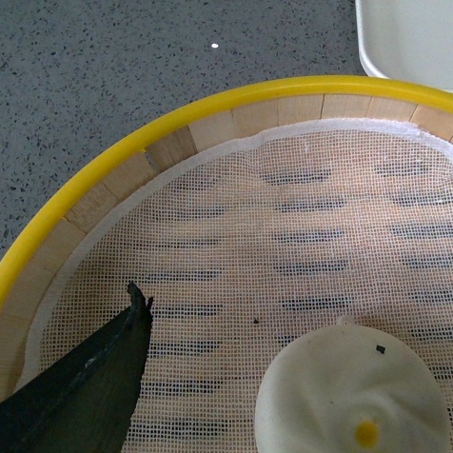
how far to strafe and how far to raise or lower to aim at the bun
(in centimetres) right by 1.2 centimetres, down by 1.7 centimetres
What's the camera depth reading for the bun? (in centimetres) approx. 9.8 centimetres
